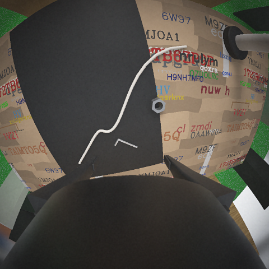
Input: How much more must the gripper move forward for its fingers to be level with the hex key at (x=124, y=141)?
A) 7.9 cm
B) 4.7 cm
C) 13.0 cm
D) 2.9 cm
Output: C) 13.0 cm
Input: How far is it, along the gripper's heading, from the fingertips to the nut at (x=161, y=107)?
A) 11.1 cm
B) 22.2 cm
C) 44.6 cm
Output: A) 11.1 cm
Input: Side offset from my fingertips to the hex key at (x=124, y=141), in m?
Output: Left by 0.014 m.
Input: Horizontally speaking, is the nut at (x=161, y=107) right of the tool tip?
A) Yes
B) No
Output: A) Yes
